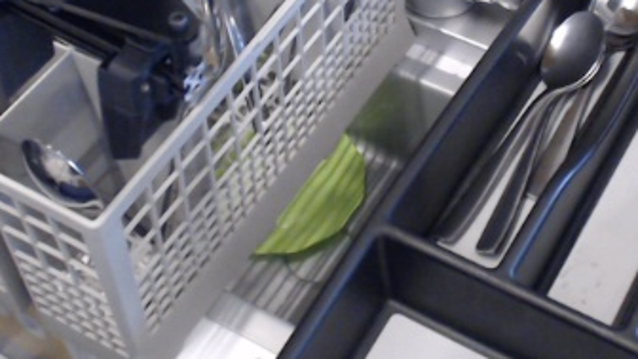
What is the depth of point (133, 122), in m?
0.36
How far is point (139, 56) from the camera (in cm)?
34.7
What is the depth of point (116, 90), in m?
0.35
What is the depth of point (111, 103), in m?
0.36
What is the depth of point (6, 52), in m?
0.39
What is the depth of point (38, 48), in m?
0.41
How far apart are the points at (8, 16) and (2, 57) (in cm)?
1.4
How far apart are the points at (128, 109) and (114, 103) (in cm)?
0.5
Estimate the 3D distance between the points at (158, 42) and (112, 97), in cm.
2.4
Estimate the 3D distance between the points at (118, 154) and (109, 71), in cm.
4.4
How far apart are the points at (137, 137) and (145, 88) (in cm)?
2.4
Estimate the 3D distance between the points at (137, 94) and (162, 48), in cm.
1.6
